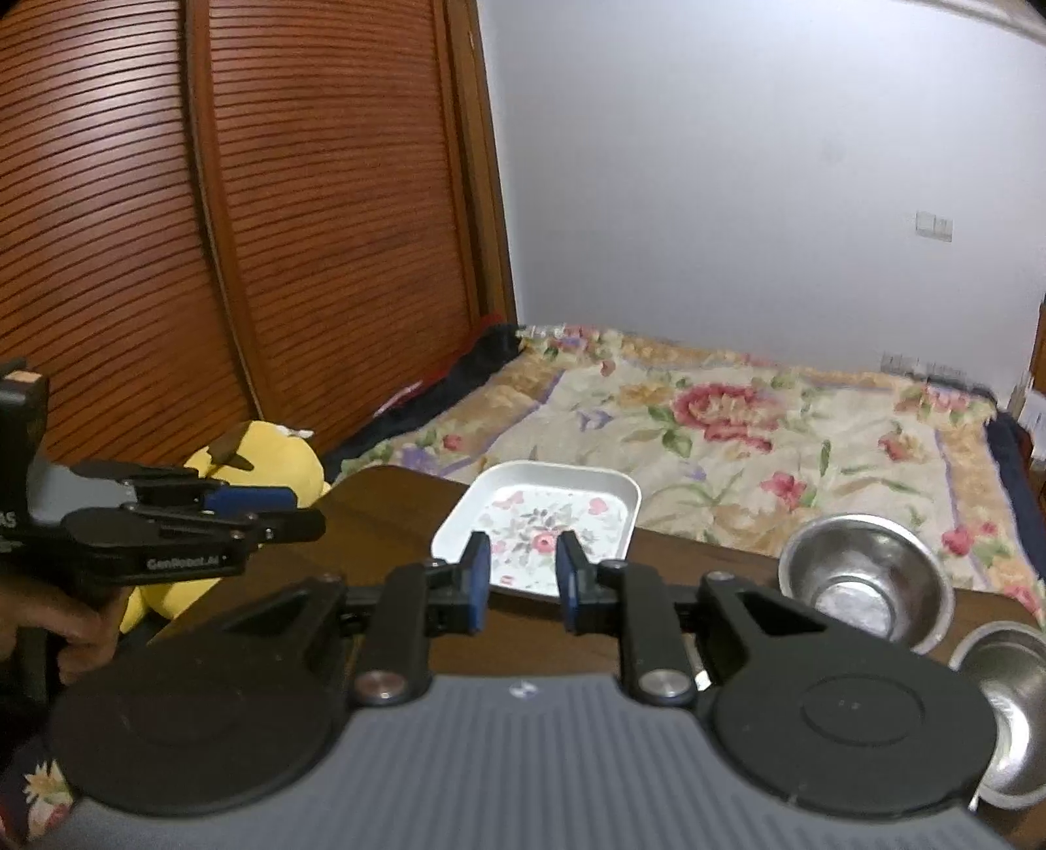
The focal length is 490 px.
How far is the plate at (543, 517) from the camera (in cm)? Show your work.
Physical size: about 14.7 cm
Edge pixels: (450, 513), (629, 543)
Size in the image = sqrt((629 - 450)^2 + (543 - 513)^2) = 181 px
Distance = focal length * physical size / size in the image = 490 * 14.7 / 181 = 39.8 cm
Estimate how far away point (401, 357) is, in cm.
116.3
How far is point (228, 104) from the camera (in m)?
0.606
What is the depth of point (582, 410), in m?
1.117
